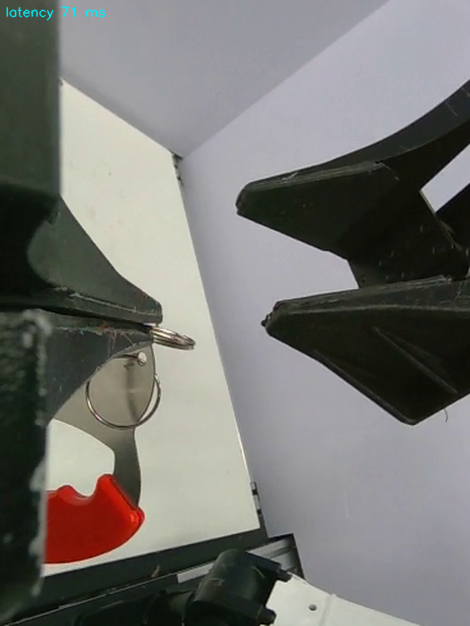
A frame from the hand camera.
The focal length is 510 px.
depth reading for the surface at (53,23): 0.034 metres
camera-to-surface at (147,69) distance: 0.824 metres
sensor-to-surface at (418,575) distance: 0.645 metres
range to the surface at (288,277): 0.847 metres
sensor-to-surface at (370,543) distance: 0.686 metres
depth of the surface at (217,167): 0.987 metres
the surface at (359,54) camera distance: 0.858 metres
